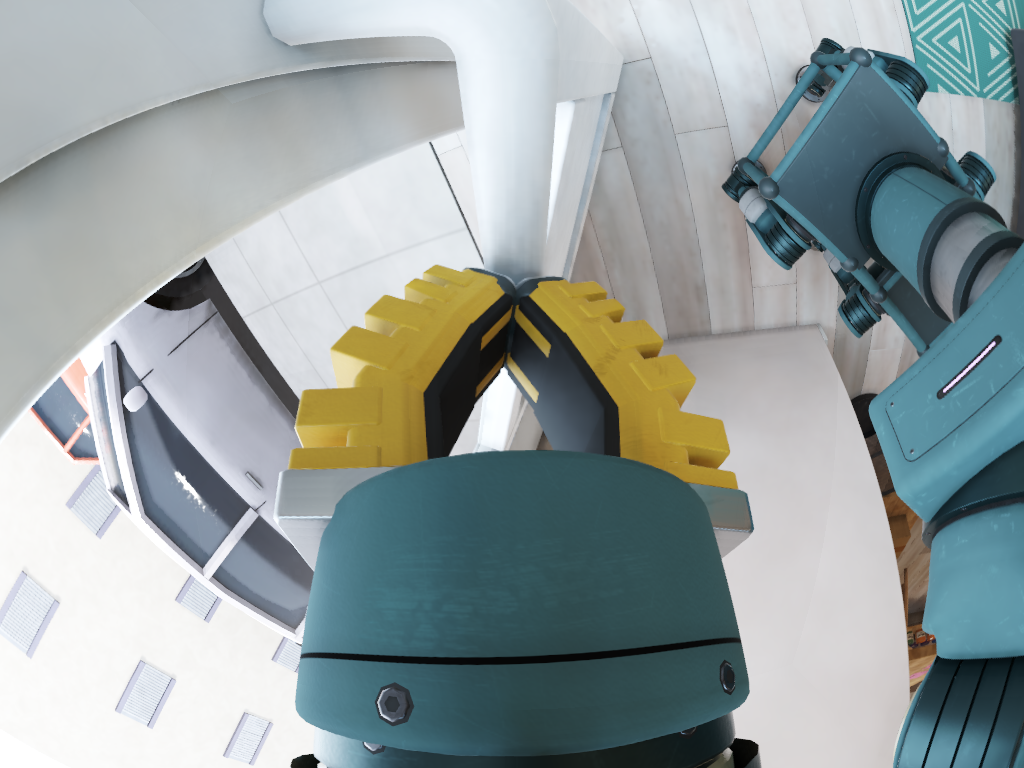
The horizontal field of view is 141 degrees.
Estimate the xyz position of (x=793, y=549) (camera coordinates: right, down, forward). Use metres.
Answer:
(0.523, 0.307, 0.604)

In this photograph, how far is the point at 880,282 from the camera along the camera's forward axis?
479mm

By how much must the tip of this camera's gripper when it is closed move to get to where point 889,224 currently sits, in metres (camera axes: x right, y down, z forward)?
(0.502, -0.198, 0.241)

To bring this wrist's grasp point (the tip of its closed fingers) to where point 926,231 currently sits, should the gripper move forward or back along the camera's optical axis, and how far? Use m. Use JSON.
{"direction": "forward", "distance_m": 0.161}

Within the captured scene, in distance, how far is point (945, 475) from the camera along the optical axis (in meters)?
0.160

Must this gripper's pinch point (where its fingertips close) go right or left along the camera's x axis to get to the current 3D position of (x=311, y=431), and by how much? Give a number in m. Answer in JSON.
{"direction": "left", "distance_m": 0.034}

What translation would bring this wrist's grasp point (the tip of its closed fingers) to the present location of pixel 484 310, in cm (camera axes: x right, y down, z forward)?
(-0.6, -0.4, -1.8)

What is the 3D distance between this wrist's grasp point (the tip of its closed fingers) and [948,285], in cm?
50.0

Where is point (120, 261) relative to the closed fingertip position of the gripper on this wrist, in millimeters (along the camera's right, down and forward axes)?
(-65, -7, -72)

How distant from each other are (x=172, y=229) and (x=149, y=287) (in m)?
0.011

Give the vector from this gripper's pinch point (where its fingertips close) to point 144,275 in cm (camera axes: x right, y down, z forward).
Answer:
(-6.5, -0.6, -6.6)

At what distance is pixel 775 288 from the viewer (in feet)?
3.324

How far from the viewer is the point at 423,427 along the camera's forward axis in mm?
72

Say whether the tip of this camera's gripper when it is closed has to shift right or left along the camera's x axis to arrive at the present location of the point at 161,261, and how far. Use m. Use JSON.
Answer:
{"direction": "left", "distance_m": 0.064}

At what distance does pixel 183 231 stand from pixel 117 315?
2.0 centimetres

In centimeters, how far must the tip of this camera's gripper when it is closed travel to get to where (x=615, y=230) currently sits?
108.3

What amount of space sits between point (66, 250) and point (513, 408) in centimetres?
73.8

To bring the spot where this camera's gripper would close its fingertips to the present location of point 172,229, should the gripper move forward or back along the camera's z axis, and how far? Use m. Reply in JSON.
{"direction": "back", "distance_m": 0.063}

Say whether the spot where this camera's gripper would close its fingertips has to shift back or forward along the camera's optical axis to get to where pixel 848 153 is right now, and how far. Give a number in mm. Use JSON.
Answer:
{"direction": "forward", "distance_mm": 266}

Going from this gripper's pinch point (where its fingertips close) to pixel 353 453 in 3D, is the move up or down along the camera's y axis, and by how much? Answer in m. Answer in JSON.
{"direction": "down", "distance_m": 0.025}
